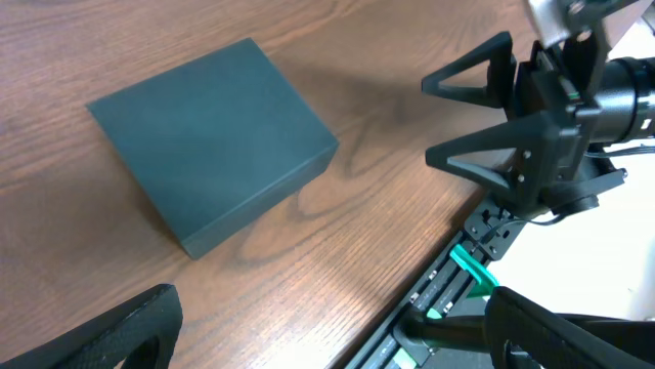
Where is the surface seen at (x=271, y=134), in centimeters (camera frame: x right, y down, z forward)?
(-6.6, -5.7, 37.4)

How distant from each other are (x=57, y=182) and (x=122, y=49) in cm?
20.5

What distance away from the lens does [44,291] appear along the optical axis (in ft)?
1.105

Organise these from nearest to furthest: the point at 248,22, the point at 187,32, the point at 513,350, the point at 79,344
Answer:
the point at 79,344
the point at 513,350
the point at 187,32
the point at 248,22

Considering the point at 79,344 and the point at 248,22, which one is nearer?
the point at 79,344

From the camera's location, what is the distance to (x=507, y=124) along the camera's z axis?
0.212 m

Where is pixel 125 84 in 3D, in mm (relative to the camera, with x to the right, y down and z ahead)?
(-275, -135, 442)

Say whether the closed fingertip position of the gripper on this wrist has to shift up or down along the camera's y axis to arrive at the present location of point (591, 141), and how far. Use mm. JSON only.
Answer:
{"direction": "up", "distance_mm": 65}

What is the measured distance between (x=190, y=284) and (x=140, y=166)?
0.141 m

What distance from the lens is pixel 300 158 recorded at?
37.2 cm

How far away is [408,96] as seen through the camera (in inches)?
21.90

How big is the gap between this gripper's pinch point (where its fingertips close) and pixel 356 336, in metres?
0.335

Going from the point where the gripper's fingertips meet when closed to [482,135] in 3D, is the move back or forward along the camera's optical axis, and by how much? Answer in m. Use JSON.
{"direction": "forward", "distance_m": 0.124}

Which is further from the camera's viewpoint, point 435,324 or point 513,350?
point 435,324

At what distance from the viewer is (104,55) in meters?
0.450

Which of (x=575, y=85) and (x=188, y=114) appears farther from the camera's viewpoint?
(x=188, y=114)

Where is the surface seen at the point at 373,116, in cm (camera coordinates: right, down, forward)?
(6.7, -10.9, 52.3)

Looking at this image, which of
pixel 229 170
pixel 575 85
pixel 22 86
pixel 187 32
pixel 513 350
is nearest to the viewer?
pixel 513 350

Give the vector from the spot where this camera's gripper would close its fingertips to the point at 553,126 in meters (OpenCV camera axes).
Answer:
(0.133, -0.069, 0.100)

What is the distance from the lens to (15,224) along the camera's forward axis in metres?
0.352

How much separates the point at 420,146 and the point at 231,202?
316 millimetres

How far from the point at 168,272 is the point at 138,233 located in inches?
2.26

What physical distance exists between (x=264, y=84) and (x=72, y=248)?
27.9 centimetres

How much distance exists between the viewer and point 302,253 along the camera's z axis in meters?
0.416

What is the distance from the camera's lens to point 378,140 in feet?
1.665

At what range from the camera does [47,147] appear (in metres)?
0.389

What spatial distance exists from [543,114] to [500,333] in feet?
0.546
